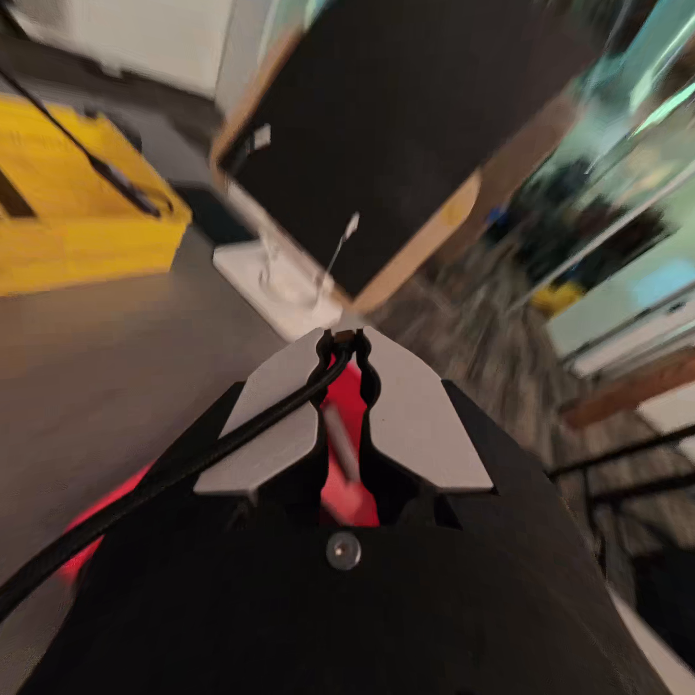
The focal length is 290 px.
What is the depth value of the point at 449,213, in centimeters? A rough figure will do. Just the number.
35
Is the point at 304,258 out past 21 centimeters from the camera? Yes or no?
yes
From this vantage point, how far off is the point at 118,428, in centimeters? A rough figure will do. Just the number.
30
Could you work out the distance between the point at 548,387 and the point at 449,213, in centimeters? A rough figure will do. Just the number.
325
